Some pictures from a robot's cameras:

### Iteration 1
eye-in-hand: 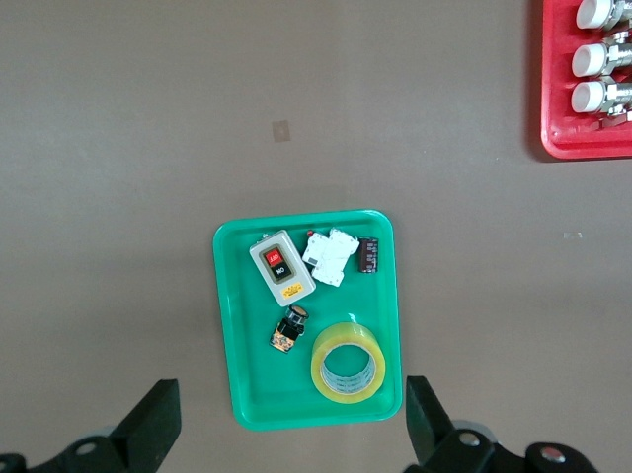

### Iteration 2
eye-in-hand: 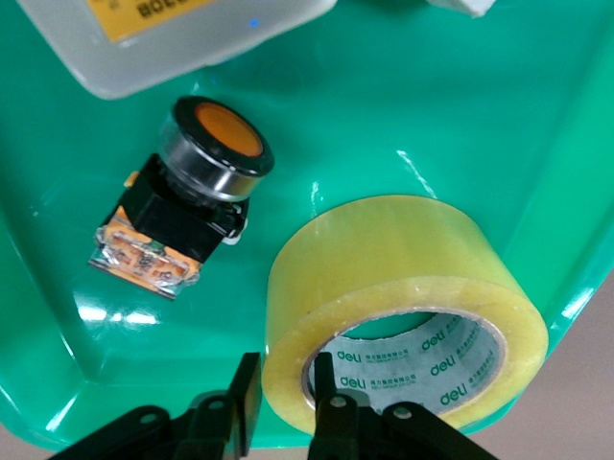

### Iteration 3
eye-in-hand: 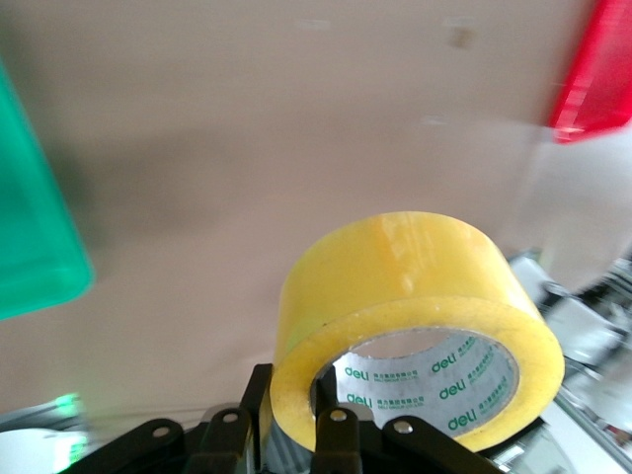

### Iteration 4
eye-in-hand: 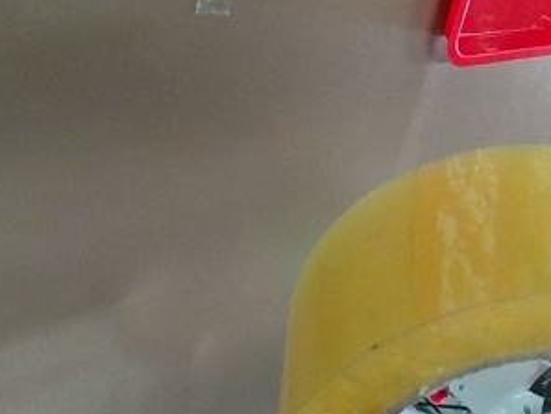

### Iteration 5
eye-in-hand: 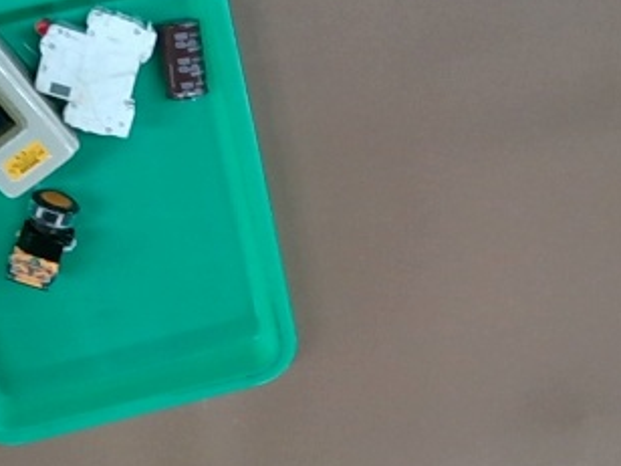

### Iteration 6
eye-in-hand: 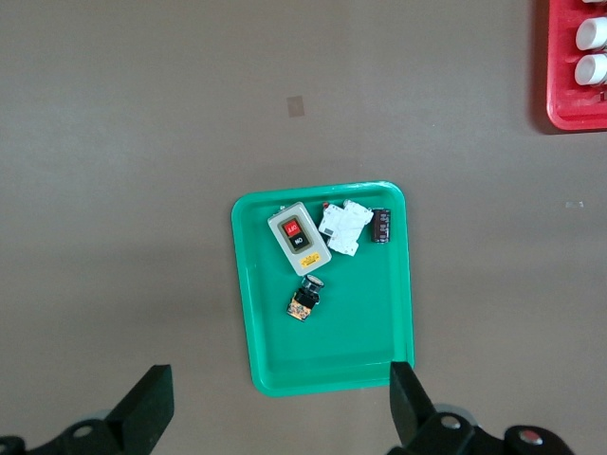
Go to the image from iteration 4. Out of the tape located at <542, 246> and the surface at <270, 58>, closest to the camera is the tape located at <542, 246>.
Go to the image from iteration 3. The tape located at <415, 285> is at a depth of 11.4 centimeters.
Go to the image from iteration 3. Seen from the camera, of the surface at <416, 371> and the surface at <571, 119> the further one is the surface at <571, 119>.
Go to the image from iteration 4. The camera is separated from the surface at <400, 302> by 11.9 centimeters.
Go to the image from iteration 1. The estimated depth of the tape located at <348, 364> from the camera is 61.2 centimeters.
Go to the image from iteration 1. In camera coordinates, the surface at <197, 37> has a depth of 54.5 centimeters.
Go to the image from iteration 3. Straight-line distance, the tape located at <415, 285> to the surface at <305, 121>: 40.8 centimeters.
